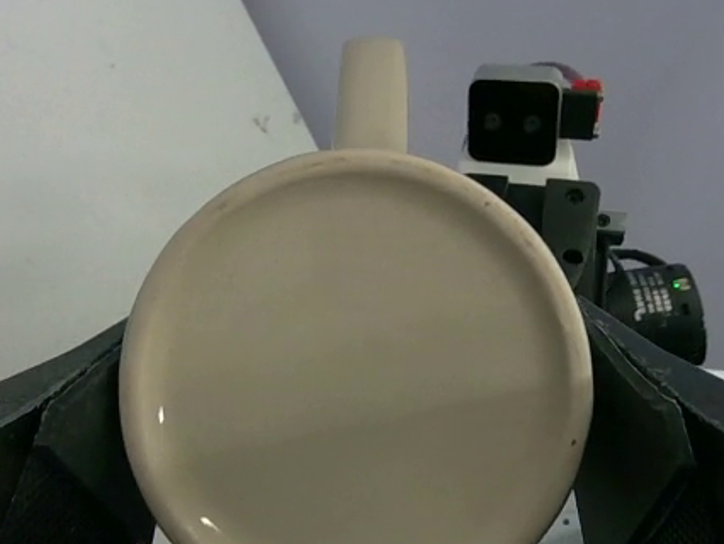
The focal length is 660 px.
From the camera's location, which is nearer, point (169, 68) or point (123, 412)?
point (123, 412)

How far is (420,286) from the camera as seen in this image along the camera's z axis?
101mm

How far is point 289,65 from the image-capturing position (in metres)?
0.947

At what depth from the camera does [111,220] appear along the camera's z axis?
1.865 feet

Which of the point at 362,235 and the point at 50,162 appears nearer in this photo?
the point at 362,235

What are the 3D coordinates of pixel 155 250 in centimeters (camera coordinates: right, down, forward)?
(-18.1, -1.9, 59.4)

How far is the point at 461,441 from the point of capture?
0.326 ft

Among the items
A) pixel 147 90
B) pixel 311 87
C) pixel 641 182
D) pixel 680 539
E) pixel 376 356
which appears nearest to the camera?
pixel 680 539

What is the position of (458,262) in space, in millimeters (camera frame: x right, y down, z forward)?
(15, -1, 101)

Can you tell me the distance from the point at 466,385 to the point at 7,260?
46.5 cm

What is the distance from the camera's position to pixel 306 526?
99 millimetres

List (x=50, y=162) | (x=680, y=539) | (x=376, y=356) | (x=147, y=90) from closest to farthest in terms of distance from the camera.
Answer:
(x=680, y=539) < (x=376, y=356) < (x=50, y=162) < (x=147, y=90)

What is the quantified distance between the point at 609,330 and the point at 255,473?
0.063 metres

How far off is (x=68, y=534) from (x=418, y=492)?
50mm

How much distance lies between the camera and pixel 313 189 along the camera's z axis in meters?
0.102

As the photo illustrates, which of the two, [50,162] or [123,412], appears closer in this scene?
[123,412]

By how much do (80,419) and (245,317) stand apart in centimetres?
2.8

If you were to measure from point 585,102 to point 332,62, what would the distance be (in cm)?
68.7

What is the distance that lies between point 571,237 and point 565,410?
0.542 ft

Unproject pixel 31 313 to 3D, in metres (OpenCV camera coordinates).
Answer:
(-0.231, 0.029, 0.479)

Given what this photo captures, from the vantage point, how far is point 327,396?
0.327 ft

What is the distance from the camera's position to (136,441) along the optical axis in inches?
3.95

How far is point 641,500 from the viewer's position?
92 millimetres
